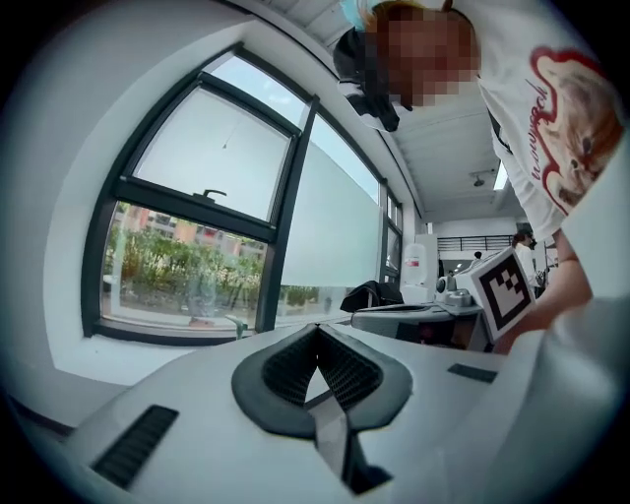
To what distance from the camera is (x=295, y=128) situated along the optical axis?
0.99 metres

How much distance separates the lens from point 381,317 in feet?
0.44

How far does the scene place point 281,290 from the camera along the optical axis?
39.72 inches

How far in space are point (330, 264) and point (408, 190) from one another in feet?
8.17

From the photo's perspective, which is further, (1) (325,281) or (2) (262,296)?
(1) (325,281)

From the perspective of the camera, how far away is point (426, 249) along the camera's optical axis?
2488 mm

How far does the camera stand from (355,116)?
136.7 centimetres

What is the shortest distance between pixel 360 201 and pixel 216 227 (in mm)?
1658

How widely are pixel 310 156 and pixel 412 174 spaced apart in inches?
97.70

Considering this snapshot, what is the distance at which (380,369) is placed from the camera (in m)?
0.05

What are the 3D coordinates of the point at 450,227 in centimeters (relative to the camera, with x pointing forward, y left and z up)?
(435.3, -495.0, 80.5)

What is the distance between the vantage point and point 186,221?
24.47 inches

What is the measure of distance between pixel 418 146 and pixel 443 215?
244.8cm

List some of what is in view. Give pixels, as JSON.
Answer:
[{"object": "large window", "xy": [198, 198]}]

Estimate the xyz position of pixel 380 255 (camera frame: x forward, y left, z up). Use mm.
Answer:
(2140, -975, -87)

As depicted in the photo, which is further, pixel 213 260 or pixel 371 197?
pixel 371 197

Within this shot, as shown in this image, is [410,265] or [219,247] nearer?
[219,247]

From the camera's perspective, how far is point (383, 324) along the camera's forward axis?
5.18 inches
